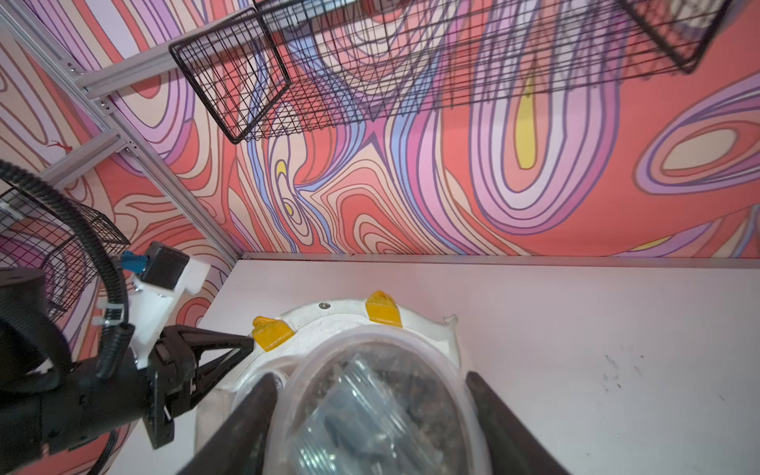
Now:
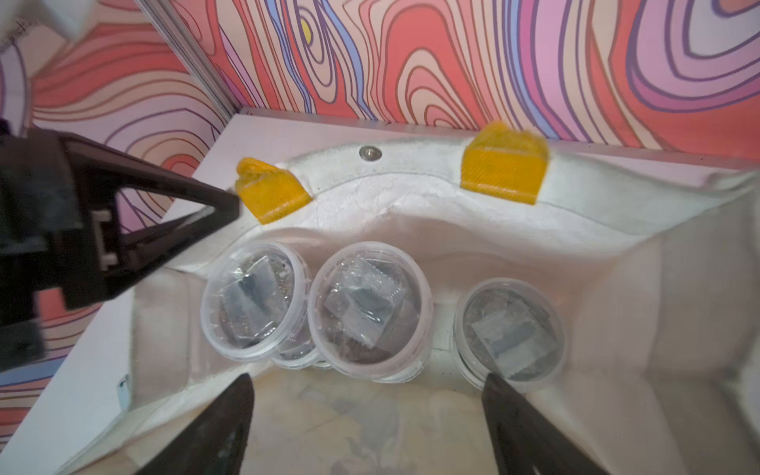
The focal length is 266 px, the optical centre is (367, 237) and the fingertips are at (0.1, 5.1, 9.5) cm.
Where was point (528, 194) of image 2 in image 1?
[398, 323]
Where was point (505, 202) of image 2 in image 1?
[390, 326]
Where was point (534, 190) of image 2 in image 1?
[399, 321]
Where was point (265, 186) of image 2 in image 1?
[269, 330]
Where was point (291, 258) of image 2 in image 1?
[281, 377]
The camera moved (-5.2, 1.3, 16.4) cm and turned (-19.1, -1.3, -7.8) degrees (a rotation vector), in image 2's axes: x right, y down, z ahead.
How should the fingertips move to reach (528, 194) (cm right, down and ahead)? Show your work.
In image 1: (398, 323)
Lens distortion: small
Corrected for the turn = (398, 323) rotated by (19.1, 1.3, 7.8) degrees = (397, 235)
Disparity in x = 397 − 528 = -131 px
Pixels from centre = 397 − 367 = 30 px
Depth = (focal length × move right − pixels from centre × move ahead) ÷ disparity = (266 × (-5.2) − 30 × 16.4) ÷ (-131) = (-1383.2 − 492) ÷ (-131) = -1875.2 ÷ (-131) = 14.3 cm
Right of the camera = (x − centre x) × depth ÷ focal length = (528 − 367) × 14.3 ÷ 266 = 8.7 cm
Down from the camera = (y − centre y) × depth ÷ focal length = (194 − 237) × 14.3 ÷ 266 = -2.3 cm
Offset = (right, down, depth) − fingertips = (8.7, -2.3, 14.3) − (0.1, 5.1, 9.5) = (8.6, -7.4, 4.8) cm
Is that point where the fingertips would close? no
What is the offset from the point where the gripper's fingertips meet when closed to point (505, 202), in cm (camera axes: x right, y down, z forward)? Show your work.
In image 1: (390, 326)
Lens distortion: small
Corrected for the turn = (390, 326) rotated by (19.1, 1.3, 7.8) degrees = (389, 237)
Disparity in x = 389 − 505 = -116 px
Pixels from centre = 389 − 367 = 22 px
Depth = (focal length × move right − pixels from centre × move ahead) ÷ disparity = (266 × (-5.2) − 22 × 16.4) ÷ (-116) = (-1383.2 − 360.8) ÷ (-116) = -1744 ÷ (-116) = 15.0 cm
Right of the camera ≈ 7.8 cm
Down from the camera ≈ -1.8 cm
Offset = (right, down, depth) − fingertips = (7.8, -1.8, 15.0) − (0.1, 5.1, 9.5) = (7.7, -6.9, 5.5) cm
Is that point where the fingertips would close? no
